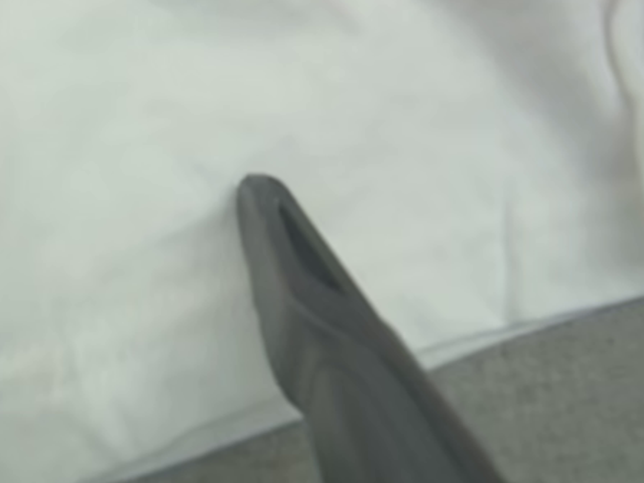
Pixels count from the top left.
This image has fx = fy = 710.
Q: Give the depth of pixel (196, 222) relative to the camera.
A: 10.9 centimeters
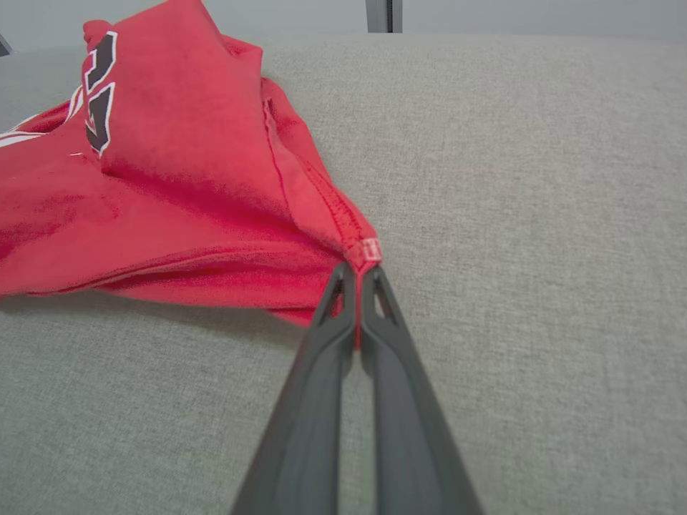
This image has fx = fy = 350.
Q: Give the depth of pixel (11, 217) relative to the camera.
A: 19.3 centimeters
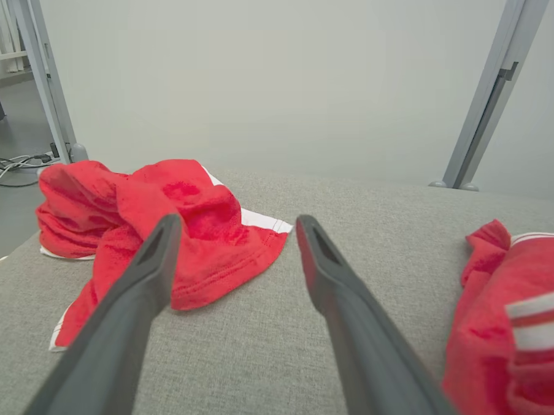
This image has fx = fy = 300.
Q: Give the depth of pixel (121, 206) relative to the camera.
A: 21.5 centimeters
